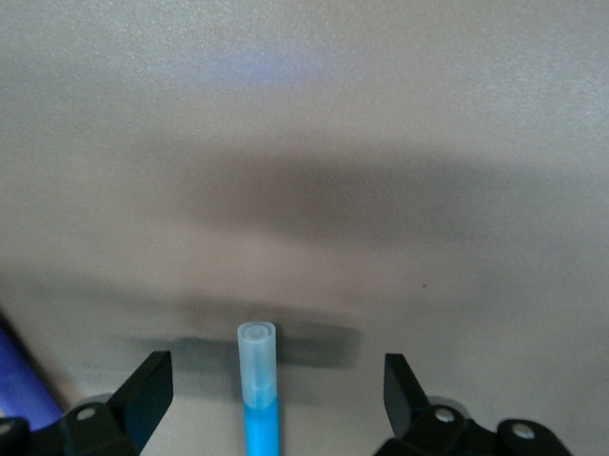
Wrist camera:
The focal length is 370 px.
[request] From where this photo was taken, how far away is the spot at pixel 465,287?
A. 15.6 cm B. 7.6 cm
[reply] A.
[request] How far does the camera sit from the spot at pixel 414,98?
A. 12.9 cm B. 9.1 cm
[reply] A.
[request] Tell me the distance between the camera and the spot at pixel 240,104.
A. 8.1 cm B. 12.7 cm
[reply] B.
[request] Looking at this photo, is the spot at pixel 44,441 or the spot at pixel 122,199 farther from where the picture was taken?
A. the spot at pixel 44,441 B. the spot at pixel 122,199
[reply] B.
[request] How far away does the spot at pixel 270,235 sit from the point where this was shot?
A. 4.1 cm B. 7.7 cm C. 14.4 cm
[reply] C.
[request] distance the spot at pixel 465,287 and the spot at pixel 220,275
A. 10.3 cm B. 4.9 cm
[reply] A.
